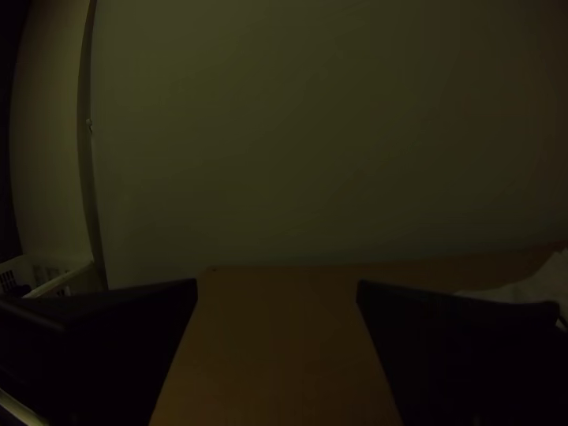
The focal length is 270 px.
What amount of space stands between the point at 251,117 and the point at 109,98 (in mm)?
400

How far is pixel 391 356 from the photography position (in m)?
0.072

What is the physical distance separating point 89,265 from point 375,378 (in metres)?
0.776

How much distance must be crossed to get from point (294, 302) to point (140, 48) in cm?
67.8

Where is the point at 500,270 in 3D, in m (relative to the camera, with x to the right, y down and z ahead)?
(0.410, 0.106, 0.387)

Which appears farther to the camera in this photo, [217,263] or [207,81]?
[217,263]

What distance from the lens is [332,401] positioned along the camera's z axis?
199 millimetres

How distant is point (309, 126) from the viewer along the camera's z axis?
53.7 centimetres

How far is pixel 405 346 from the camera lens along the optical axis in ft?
0.217

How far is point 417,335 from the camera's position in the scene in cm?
6.2

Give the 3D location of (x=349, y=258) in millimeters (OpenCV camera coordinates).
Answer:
(143, 100, 584)

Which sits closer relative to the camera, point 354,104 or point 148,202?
point 354,104

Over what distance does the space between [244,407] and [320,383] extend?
0.255ft

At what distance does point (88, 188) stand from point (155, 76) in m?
0.363

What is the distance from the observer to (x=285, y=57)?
20.05 inches

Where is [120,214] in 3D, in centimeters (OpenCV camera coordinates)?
(-42.5, 0.4, 62.0)

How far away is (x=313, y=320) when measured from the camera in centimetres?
34.2

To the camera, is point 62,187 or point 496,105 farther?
point 62,187

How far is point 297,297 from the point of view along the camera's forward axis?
411mm

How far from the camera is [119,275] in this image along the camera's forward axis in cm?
66.0

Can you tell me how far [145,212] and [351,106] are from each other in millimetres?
533
